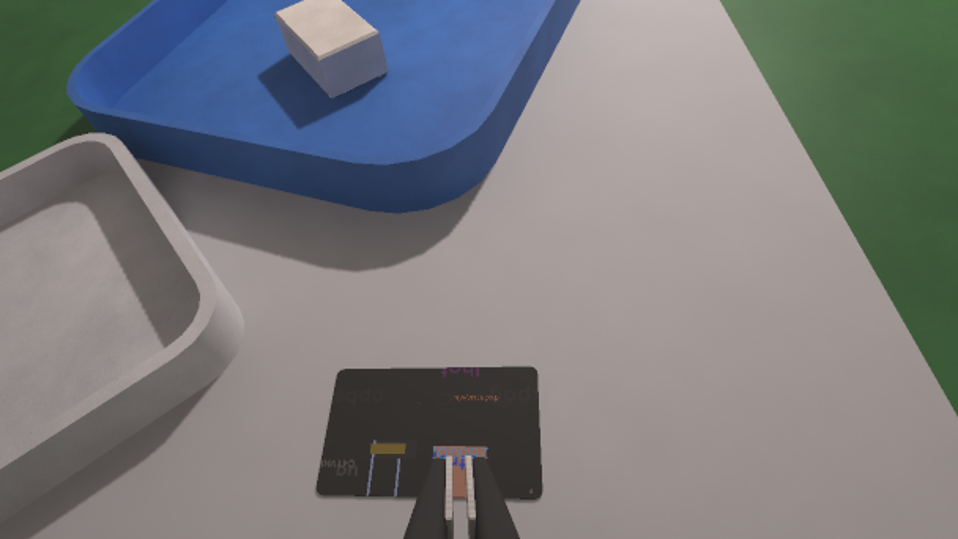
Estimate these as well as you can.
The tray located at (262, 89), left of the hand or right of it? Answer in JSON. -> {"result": "left"}
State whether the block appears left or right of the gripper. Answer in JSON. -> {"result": "left"}
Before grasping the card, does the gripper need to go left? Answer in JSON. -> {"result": true}
